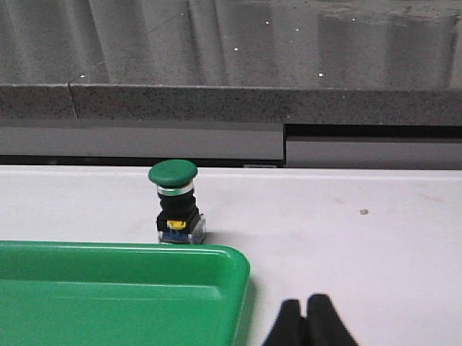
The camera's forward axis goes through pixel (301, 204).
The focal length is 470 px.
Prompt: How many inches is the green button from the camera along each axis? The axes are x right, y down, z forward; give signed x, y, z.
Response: (-3.9, -1.0, 14.7)

